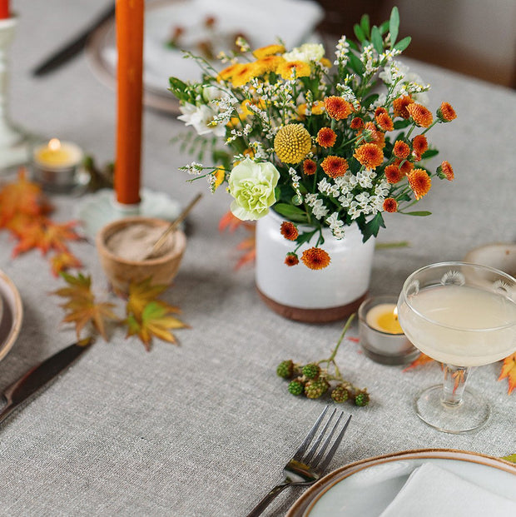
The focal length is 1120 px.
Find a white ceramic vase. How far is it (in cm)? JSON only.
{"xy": [308, 282], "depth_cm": 100.6}
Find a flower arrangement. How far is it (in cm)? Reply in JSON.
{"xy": [317, 135], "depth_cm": 92.2}
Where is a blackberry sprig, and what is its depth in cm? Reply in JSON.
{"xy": [322, 378], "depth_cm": 95.4}
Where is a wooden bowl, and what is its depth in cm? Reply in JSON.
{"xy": [136, 265], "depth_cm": 102.4}
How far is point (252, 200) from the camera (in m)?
0.920
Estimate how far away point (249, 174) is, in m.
0.923
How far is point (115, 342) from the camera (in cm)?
101.0
